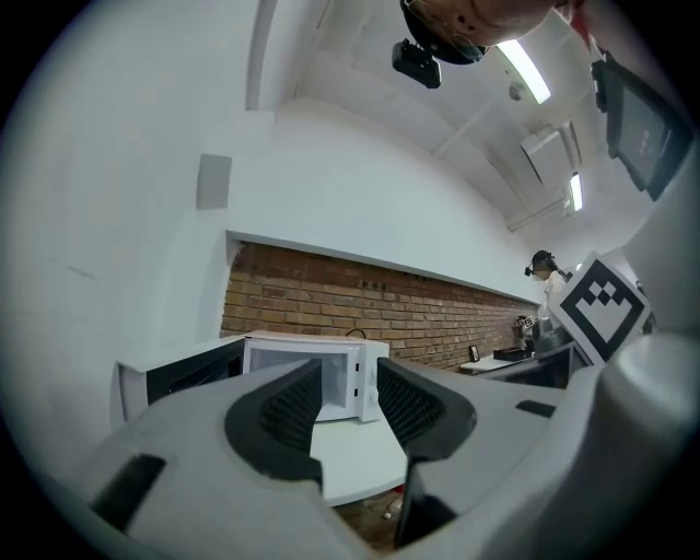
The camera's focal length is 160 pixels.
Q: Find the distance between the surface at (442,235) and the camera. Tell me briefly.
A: Close to 117.3 centimetres.
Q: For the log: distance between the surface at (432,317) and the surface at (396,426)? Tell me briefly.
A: Roughly 119.2 centimetres.
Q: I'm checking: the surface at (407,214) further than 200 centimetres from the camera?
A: No
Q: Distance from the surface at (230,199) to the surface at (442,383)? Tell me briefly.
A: About 91.4 centimetres, straight-line.
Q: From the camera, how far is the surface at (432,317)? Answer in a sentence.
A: I'd estimate 111.1 centimetres.
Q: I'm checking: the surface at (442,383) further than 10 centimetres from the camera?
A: No
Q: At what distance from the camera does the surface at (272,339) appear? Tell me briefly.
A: Approximately 40.0 centimetres.
